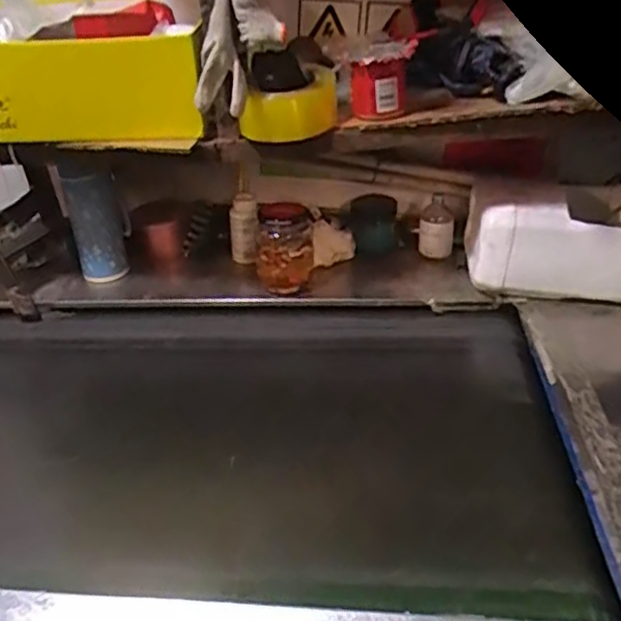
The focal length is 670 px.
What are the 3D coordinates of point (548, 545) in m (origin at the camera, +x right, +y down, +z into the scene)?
(0.216, 0.213, 0.627)

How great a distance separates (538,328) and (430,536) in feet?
1.14

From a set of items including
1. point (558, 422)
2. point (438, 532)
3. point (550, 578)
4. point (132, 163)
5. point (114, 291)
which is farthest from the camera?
point (114, 291)

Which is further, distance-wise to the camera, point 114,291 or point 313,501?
point 114,291

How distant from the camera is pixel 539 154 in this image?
1051mm

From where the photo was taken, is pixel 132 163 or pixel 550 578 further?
pixel 132 163

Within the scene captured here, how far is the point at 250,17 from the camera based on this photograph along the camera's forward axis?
2.246 ft

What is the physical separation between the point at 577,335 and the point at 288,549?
0.46m

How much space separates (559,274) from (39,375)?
731mm

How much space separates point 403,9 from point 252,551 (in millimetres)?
734

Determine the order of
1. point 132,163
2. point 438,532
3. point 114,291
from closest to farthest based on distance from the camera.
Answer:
point 438,532 → point 132,163 → point 114,291

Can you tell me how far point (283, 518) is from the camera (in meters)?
0.68

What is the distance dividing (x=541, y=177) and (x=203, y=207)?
55.0 cm

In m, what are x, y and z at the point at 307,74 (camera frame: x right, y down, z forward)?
(-0.004, -0.279, 0.781)

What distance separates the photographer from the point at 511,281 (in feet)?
3.03

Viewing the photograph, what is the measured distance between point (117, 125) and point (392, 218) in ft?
1.49

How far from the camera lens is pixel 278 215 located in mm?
936

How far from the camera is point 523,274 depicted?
3.007 feet

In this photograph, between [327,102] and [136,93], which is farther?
[136,93]

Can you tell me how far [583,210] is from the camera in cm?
106.9

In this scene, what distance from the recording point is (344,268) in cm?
107.5

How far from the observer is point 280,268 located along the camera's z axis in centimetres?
96.9

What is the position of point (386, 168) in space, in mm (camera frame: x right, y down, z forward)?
(122, -227, 1066)
